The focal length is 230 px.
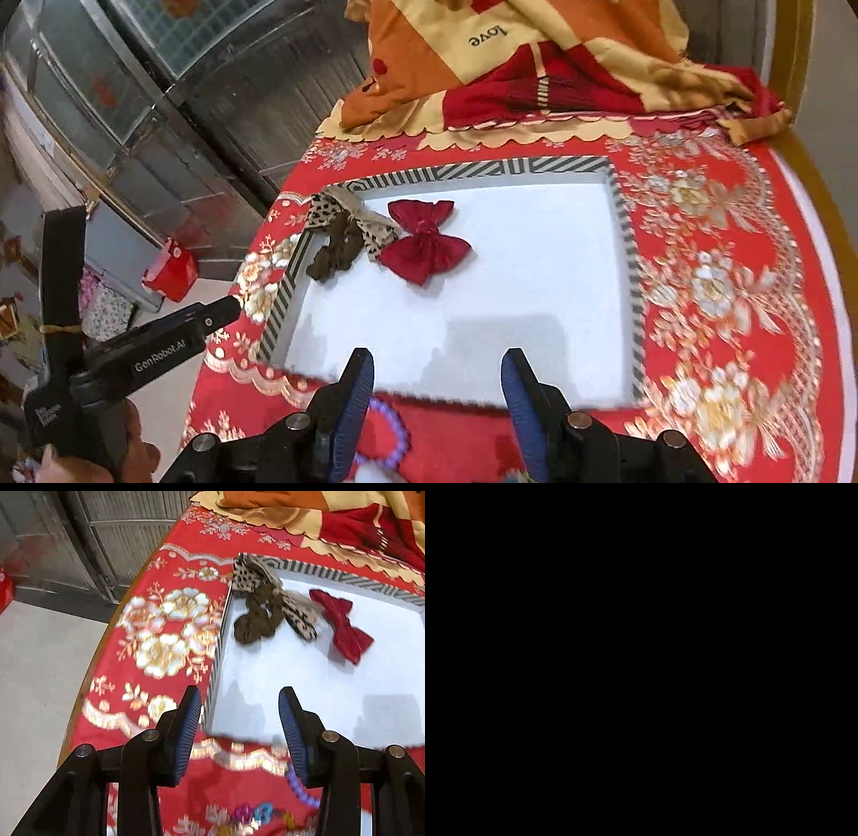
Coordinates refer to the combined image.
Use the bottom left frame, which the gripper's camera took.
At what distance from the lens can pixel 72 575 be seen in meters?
1.121

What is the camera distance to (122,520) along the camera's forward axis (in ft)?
2.517

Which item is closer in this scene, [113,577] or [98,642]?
[113,577]

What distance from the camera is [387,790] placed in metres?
0.049

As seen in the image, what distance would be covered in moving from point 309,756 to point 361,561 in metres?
0.394

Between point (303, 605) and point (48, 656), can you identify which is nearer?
point (303, 605)

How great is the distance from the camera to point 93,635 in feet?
4.200

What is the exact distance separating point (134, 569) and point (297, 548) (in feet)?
3.121

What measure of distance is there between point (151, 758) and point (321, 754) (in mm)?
60

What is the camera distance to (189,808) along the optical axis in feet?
0.666

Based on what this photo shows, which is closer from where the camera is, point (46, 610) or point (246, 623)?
point (246, 623)

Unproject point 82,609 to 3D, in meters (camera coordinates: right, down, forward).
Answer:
(-0.871, -0.333, 1.333)

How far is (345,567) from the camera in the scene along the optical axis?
31.5 cm

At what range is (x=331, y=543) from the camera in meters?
0.332

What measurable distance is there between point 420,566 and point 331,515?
23.2cm

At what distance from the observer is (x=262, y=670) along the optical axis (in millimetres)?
252

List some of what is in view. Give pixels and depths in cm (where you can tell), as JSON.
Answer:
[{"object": "red bow", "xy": [345, 628], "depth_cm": 23.5}, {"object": "purple bead bracelet", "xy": [299, 788]}, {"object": "brown scrunchie", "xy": [260, 614], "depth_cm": 25.7}]

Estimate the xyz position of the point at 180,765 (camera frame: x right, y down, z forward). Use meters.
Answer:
(-0.013, 0.038, 0.081)
